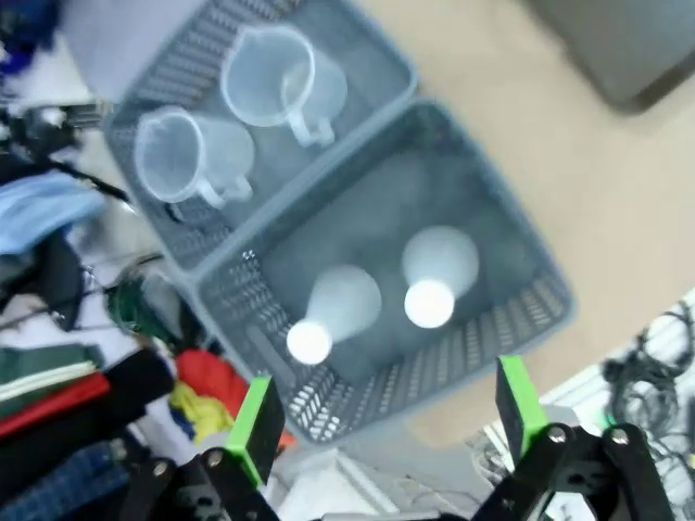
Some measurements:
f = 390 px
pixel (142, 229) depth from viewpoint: 1.617 m
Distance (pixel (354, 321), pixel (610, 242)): 0.299 m
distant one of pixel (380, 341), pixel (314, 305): pixel (380, 341)
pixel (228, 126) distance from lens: 0.417 m
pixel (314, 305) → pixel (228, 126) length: 0.226 m
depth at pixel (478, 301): 0.426 m
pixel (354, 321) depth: 0.393 m
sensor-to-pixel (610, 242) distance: 0.374 m
